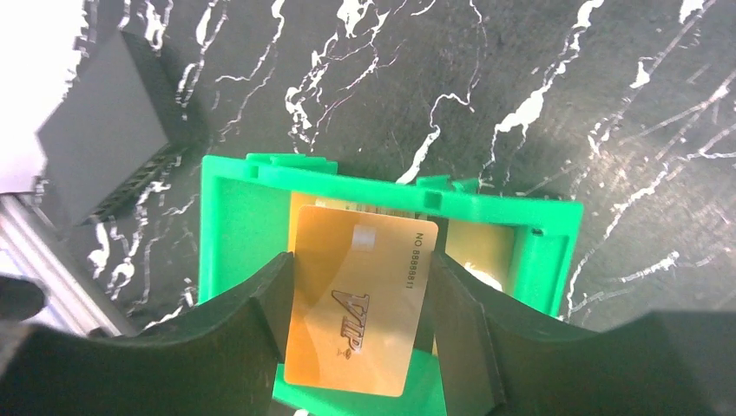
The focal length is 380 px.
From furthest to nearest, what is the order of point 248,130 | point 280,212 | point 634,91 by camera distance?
point 248,130 > point 280,212 > point 634,91

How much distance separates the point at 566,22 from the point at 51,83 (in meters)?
0.468

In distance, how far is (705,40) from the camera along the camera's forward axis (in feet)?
0.543

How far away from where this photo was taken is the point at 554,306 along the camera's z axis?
17.3cm

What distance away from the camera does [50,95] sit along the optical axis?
0.384 metres

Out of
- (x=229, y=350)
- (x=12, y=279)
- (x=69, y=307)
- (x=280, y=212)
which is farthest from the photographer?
(x=69, y=307)

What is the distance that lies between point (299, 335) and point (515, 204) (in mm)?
103

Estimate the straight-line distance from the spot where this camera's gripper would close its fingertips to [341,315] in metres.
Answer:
0.026

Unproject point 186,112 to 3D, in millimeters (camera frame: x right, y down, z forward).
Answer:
(-148, -81, 304)

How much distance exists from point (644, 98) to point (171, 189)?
337 millimetres

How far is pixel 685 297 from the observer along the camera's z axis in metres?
0.180

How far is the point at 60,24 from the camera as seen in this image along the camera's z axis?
0.362 metres

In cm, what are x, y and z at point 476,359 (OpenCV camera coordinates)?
(2.5, 3.4, 8.5)

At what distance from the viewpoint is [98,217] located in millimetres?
356

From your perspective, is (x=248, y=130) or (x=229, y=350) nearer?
(x=229, y=350)

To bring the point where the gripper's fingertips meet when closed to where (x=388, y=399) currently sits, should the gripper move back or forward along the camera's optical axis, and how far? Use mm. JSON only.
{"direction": "forward", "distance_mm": 40}

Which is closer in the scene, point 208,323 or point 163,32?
point 208,323

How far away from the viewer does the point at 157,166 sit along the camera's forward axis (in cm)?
31.3

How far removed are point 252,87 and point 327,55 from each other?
0.066 meters

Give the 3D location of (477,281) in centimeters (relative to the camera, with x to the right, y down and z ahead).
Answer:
(3.0, 1.9, 10.4)

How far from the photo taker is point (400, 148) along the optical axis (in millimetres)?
231

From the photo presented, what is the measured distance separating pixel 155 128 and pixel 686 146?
0.331 metres

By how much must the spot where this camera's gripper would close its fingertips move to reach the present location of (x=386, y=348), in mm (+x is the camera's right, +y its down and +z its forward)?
(15, 40, 9)

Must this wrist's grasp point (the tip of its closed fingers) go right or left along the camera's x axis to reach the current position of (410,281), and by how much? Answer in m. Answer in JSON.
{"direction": "right", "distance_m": 0.024}

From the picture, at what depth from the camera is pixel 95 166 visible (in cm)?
32.3

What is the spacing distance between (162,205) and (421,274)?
0.899 feet
